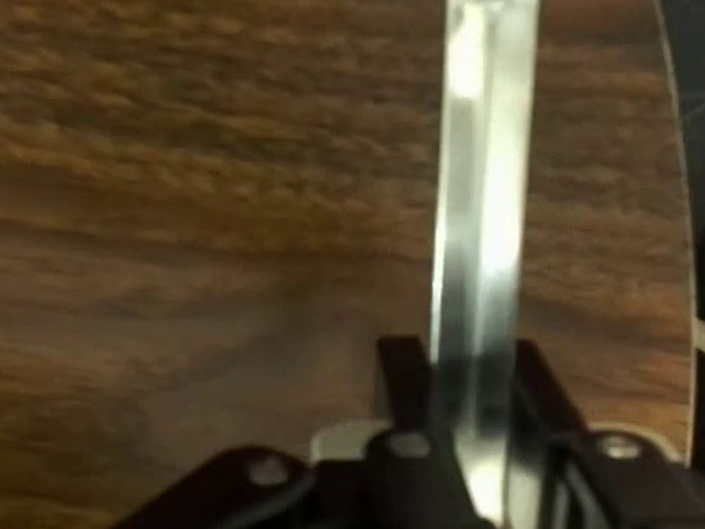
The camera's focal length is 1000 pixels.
Does the point at x=578, y=366 appear deeper in the image than the point at x=419, y=139? Yes.
Estimate the distance between the camera and the spot at x=482, y=146. About 147 mm.
how far apart the point at x=578, y=366 and the table at x=6, y=280 About 121 mm.
What's the range from the camera to the table at x=6, y=280? About 169 mm.
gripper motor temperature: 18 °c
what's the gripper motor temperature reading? 18 °c
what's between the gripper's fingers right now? a long, shiny silver metal piece
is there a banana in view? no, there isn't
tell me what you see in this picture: a black gripper has a long, shiny silver metal piece between its fingers over a brown wood-grain surface, with something dark with a curved edge at the right.
